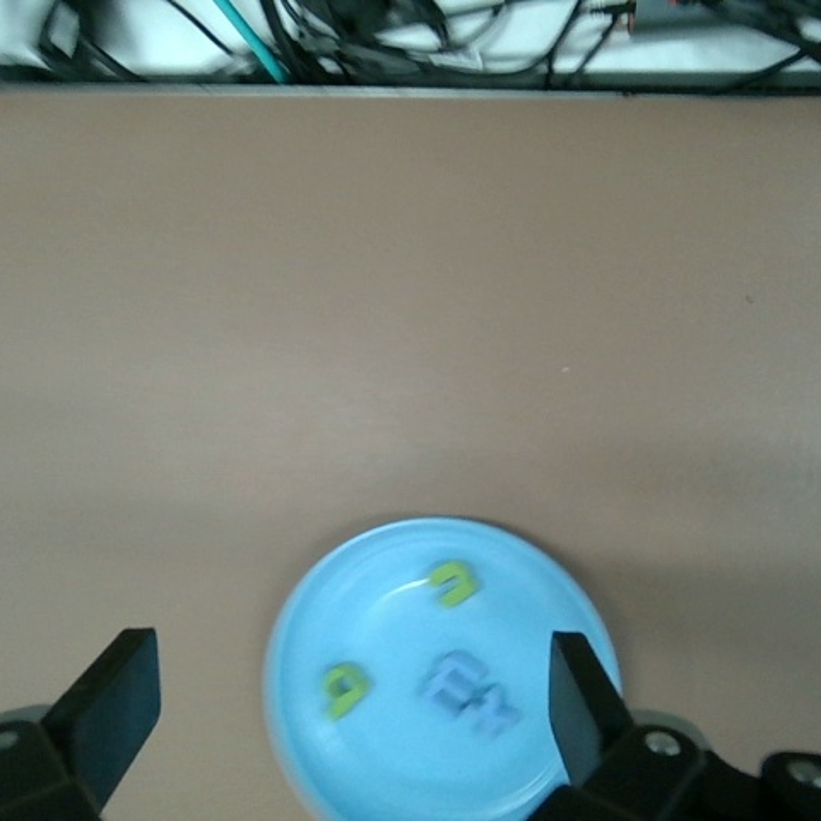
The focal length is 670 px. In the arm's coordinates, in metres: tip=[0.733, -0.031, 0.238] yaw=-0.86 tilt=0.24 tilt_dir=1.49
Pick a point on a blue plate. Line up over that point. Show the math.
Blue plate: pixel (407, 671)
Spot straight below the gripper: (443, 554)
Gap right in the image ≈ -0.024 m
Gap up in the image ≈ -0.071 m
Image right, in the arm's axes = (cos(yaw), sin(yaw)) = (cos(-0.86), sin(-0.86)) = (0.652, -0.758)
Image up, in the arm's axes = (-sin(yaw), cos(yaw)) = (0.758, 0.652)
Move = gap right × image right + gap up × image up = -0.024 × (0.652, -0.758) + (-0.071) × (0.758, 0.652) = (-0.069, -0.028) m
New position = tip + move = (0.733, -0.031) + (-0.069, -0.028) = (0.664, -0.059) m
Distance to move = √((-0.069)² + (-0.028)²) = 0.074 m
Lined up before moving (within 0.02 m)? 0.074 ≥ 0.02, so no
